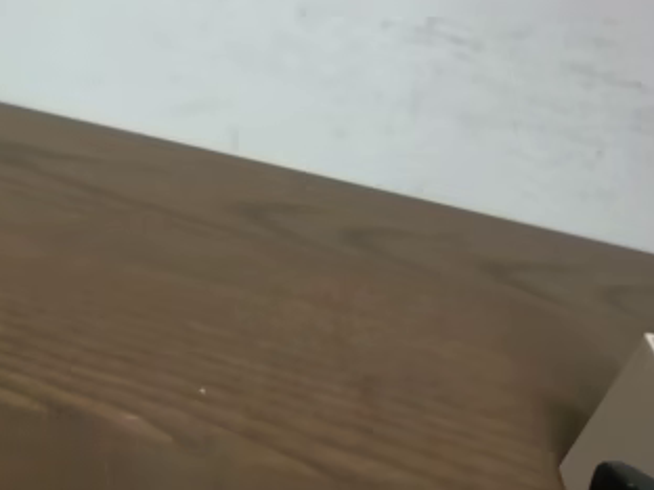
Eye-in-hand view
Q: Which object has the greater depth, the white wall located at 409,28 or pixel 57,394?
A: the white wall located at 409,28
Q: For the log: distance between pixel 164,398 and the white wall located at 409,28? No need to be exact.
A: about 37 cm
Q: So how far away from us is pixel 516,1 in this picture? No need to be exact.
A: about 56 cm
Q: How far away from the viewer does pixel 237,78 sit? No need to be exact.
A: about 59 cm
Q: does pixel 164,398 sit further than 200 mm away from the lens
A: yes
